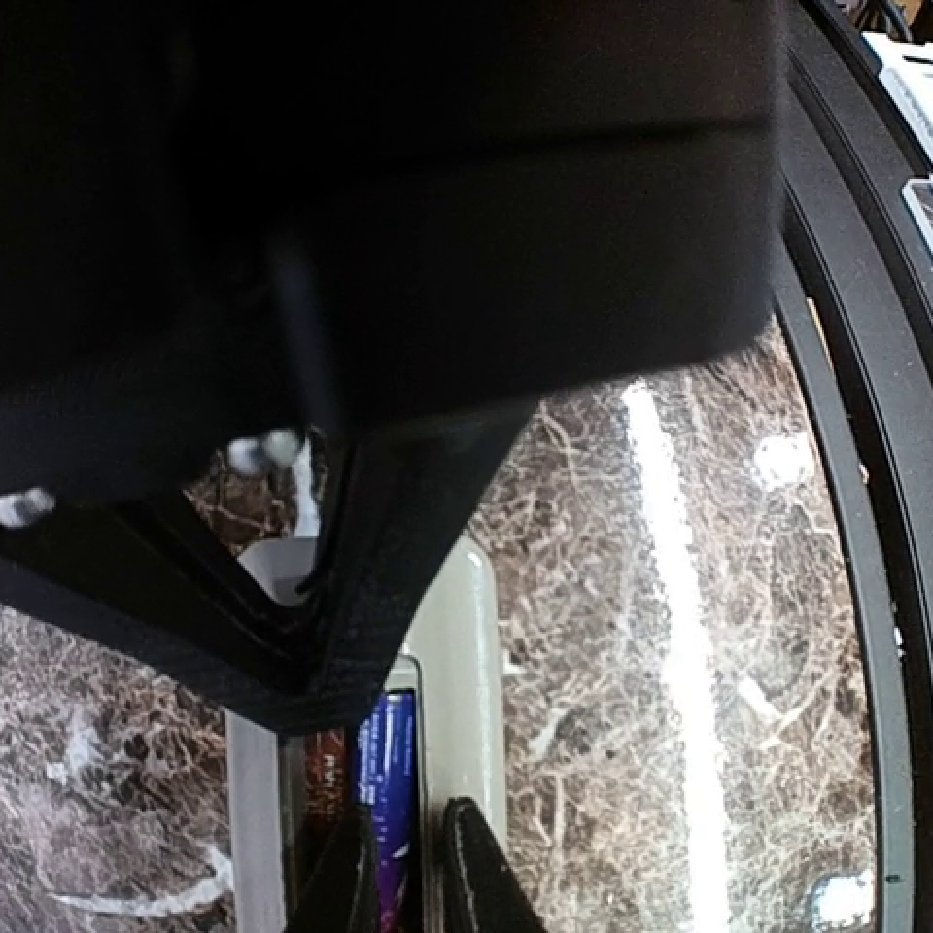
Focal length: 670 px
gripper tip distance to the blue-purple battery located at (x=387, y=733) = 0.015 meters
